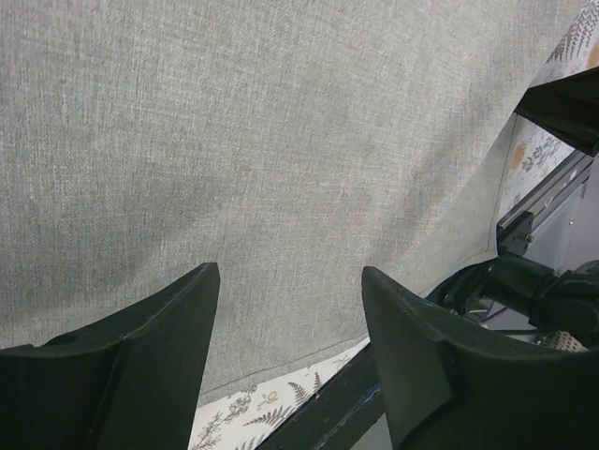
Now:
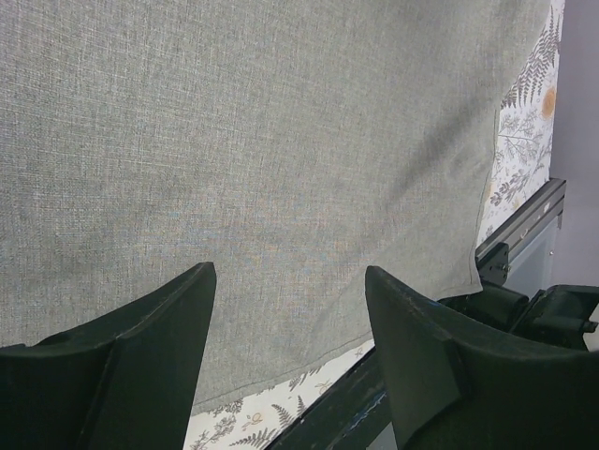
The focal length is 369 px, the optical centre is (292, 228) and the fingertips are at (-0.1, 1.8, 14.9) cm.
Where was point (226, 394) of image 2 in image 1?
[235, 381]
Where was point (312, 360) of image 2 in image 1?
[327, 343]
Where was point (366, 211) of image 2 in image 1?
[393, 179]
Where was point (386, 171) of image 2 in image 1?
[420, 134]
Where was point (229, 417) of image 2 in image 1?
[244, 397]
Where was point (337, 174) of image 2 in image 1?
[368, 136]
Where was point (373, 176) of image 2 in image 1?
[406, 140]
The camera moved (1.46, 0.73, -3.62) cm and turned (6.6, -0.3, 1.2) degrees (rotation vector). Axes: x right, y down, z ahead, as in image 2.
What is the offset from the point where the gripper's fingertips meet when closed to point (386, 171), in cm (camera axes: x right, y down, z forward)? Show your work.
In image 1: (420, 134)
Lens distortion: small
With the camera's turn undone = (420, 134) rotated by (-6.6, 0.3, -1.2) degrees = (418, 175)
Parallax in x = 418 - 386 = 32 px
Pixels from centre = 418 - 292 = 126 px
Depth = (focal length × move right - pixels from centre × move ahead) / parallax = (369 × 1.46 - 126 × (-3.62)) / 32 = (538.74 - (-456.12)) / 32 = 994.86 / 32 = 31.1 cm
Right of the camera = (x - centre x) × depth / focal length = (386 - 292) × 31.1 / 369 = 7.9 cm
Down from the camera = (y - centre y) × depth / focal length = (171 - 228) × 31.1 / 369 = -4.8 cm
Offset = (right, down, depth) - fingertips = (7.9, -4.8, 31.1) - (-0.1, 1.8, 14.9) = (8.0, -6.6, 16.2) cm
Between the fingers? no
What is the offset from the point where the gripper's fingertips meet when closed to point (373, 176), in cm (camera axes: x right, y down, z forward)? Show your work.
In image 1: (406, 140)
Lens distortion: small
With the camera's turn undone = (406, 140) rotated by (-6.6, 0.3, -1.2) degrees = (404, 181)
Parallax in x = 404 - 373 = 31 px
Pixels from centre = 404 - 292 = 112 px
Depth = (focal length × move right - pixels from centre × move ahead) / parallax = (369 × 1.46 - 112 × (-3.62)) / 31 = (538.74 - (-405.44)) / 31 = 944.18 / 31 = 30.5 cm
Right of the camera = (x - centre x) × depth / focal length = (373 - 292) × 30.5 / 369 = 6.7 cm
Down from the camera = (y - centre y) × depth / focal length = (176 - 228) × 30.5 / 369 = -4.3 cm
Offset = (right, down, depth) - fingertips = (6.7, -4.3, 30.5) - (-0.1, 1.8, 14.9) = (6.8, -6.1, 15.6) cm
Between the fingers? no
